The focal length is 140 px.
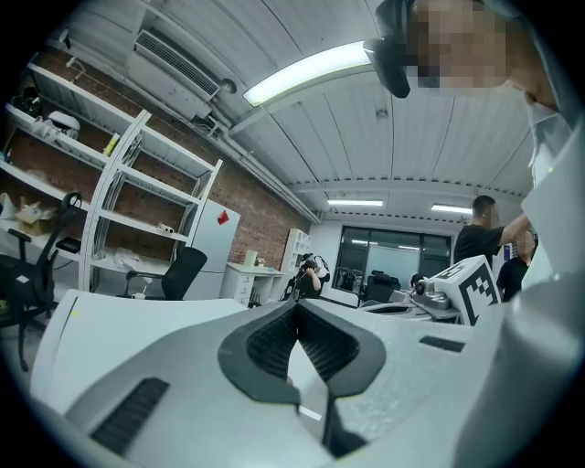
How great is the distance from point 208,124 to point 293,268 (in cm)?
383.4

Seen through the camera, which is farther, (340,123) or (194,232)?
(340,123)

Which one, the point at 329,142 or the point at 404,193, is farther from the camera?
the point at 404,193

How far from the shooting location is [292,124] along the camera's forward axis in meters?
1.750

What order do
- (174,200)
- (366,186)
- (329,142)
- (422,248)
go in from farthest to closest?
(422,248)
(366,186)
(329,142)
(174,200)

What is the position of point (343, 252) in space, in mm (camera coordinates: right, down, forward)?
(1689, 720, 4619)

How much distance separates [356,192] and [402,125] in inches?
78.13

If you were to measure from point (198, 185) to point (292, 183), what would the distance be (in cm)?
228.0

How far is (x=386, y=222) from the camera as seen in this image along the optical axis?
12.806 ft

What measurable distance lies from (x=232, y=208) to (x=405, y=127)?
2995mm

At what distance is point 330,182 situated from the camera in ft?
9.646

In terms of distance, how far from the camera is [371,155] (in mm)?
1923

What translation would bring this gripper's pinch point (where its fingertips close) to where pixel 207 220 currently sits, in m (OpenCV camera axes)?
(-1.035, -0.188, 1.379)

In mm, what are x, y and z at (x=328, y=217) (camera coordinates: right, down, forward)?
(1217, -534, 4837)

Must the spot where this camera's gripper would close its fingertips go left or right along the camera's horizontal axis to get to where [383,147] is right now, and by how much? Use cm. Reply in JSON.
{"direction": "right", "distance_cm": 133.0}

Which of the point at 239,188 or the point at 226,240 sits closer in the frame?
the point at 226,240

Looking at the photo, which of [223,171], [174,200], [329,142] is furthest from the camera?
[223,171]

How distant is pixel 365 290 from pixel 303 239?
2.501m

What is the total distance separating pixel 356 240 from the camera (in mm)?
4504

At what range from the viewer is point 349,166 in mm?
2349

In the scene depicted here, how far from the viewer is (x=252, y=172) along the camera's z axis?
8.331 feet

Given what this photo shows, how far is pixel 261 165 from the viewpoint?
234.6cm

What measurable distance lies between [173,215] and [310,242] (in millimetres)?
3946

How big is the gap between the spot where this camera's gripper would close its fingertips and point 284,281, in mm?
3130

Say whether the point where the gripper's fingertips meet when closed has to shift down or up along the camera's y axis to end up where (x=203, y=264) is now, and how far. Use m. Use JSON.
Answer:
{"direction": "down", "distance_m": 0.183}

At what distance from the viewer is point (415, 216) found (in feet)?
10.914

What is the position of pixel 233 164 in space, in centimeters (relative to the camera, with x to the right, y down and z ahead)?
(-114.3, -126.2, 233.4)
